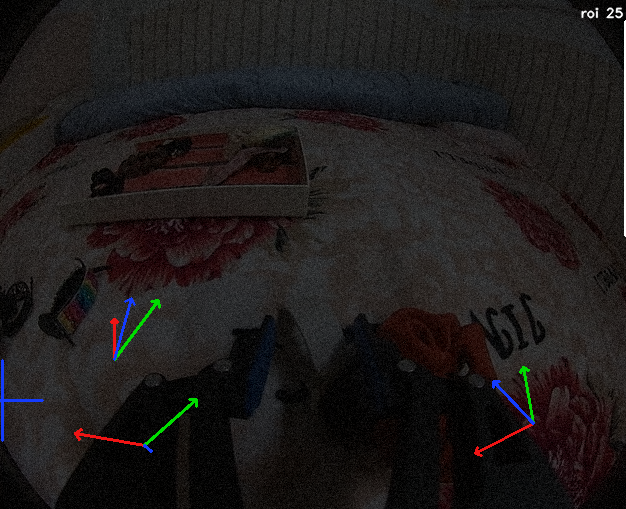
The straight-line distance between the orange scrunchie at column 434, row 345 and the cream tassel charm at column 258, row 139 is 29.7 centimeters.
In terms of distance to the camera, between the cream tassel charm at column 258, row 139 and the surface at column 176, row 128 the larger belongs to the surface at column 176, row 128.
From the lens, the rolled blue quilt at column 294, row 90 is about 63.6 centimeters away.
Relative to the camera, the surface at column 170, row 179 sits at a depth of 27.1 centimeters.
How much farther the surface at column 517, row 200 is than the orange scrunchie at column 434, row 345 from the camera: 27.5 centimeters.
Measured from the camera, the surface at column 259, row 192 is 20.8 centimeters away.
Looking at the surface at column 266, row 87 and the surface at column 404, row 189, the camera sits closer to the surface at column 404, row 189.
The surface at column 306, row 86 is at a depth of 63.8 centimeters.
